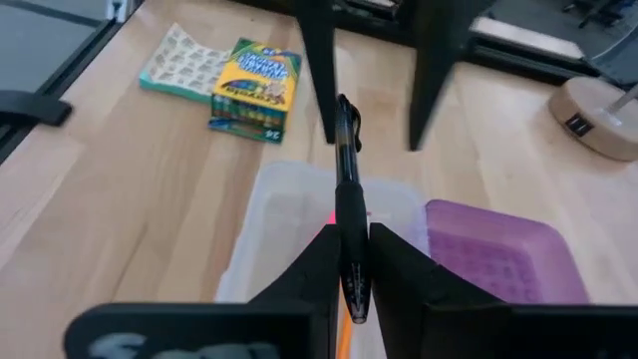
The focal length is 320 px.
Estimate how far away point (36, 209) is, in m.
0.224
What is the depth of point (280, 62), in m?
0.339
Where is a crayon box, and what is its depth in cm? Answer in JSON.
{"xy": [253, 90], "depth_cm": 30.6}
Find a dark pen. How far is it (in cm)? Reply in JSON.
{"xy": [351, 215], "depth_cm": 10.6}
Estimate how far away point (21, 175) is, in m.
0.236
